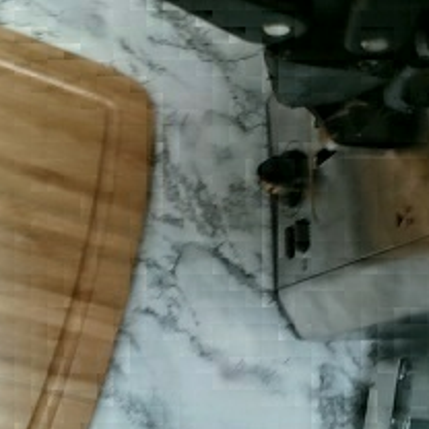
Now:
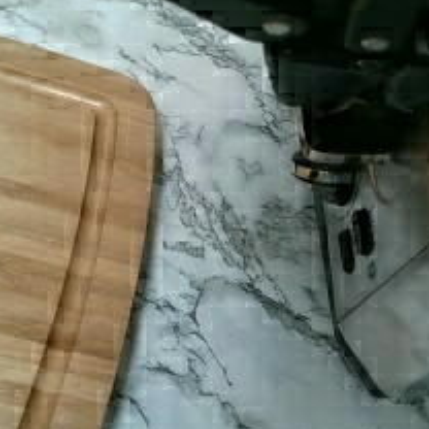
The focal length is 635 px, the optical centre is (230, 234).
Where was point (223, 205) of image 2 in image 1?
[199, 184]
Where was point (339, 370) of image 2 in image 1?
[275, 315]
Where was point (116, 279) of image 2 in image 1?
[121, 249]
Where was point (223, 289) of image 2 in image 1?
[196, 253]
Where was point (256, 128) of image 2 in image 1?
[228, 118]
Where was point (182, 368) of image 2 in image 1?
[164, 311]
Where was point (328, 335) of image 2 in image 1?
[270, 289]
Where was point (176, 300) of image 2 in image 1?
[161, 260]
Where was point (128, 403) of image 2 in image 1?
[125, 336]
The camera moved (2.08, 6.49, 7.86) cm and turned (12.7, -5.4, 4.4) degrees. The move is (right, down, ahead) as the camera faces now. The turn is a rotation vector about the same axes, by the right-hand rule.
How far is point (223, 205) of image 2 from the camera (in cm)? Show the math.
Same point in image 1: (199, 184)
Lens distortion: small
With the camera's turn undone = (199, 184) rotated by (-12.7, 5.4, -4.4) degrees = (261, 326)
Parallax in y = 326 - 205 = 121 px
Pixels from centre = 326 - 234 = 92 px
Depth = (focal length * move down - pixels from centre * move ahead) / parallax = (635 * 6.49 - 92 * 7.86) / 121 = (4121.15 - 723.12) / 121 = 3398.03 / 121 = 28.1 cm
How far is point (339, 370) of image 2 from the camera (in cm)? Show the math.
Same point in image 1: (275, 315)
Lens distortion: small
With the camera's turn undone = (275, 315) rotated by (-12.7, 5.4, -4.4) degrees = (352, 460)
Parallax in y = 460 - 370 = 90 px
Pixels from centre = 460 - 234 = 226 px
Depth = (focal length * move down - pixels from centre * move ahead) / parallax = (635 * 6.49 - 226 * 7.86) / 90 = (4121.15 - 1776.36) / 90 = 2344.79 / 90 = 26.1 cm
